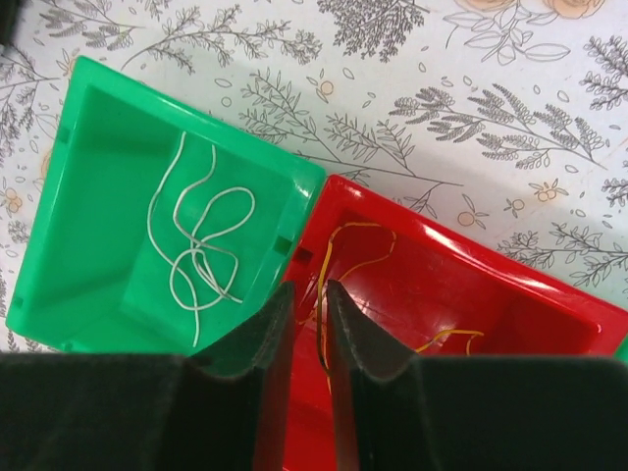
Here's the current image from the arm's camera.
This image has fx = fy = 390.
Please tell me the depth of pixel (x=596, y=90) as seen from the camera. Round it. Answer: 19 centimetres
Distance from pixel (x=588, y=147) to pixel (x=227, y=99)? Round it. Answer: 20 centimetres
Find which of pixel (x=227, y=99) and pixel (x=588, y=147) lies farther from the camera. Answer: Pixel (x=227, y=99)
Is it more than 14 centimetres from the camera to pixel (x=241, y=275)? Answer: Yep
Could you work out the distance between pixel (x=368, y=227) and pixel (x=76, y=273)? Round it. Answer: 17 centimetres
